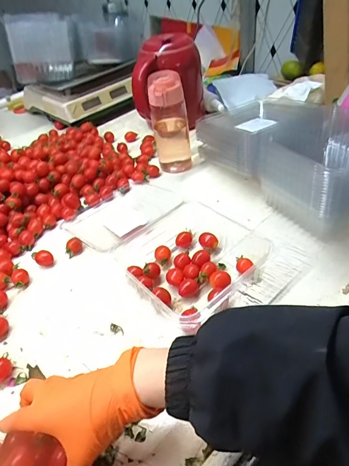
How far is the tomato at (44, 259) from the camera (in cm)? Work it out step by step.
Opposite edges: (32, 257), (53, 257)
Actual size: about 3.5 cm
Size in pixels = 53 - 32 = 21 px
Focal length: about 350 px
Depth = focal length * actual size / size in pixels = 350 * 3.5 / 21 = 58.3 cm
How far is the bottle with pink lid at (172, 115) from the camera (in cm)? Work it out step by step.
Opposite edges: (163, 70), (175, 172)
Actual size: about 20.1 cm
Size in pixels = sqrt((175 - 163)^2 + (172 - 70)^2) = 103 px
Depth = focal length * actual size / size in pixels = 350 * 20.1 / 103 = 68.3 cm
